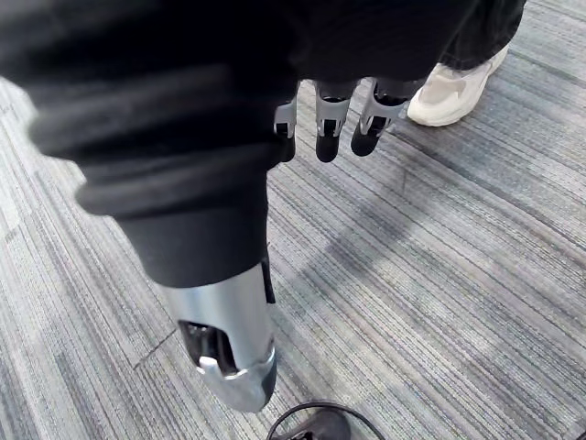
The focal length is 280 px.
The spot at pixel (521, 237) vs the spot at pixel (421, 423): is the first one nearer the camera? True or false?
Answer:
false
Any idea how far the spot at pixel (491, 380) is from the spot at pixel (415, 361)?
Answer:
approximately 93 millimetres
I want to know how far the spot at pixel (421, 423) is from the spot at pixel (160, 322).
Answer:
approximately 436 millimetres
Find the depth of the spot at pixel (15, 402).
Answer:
approximately 507 millimetres
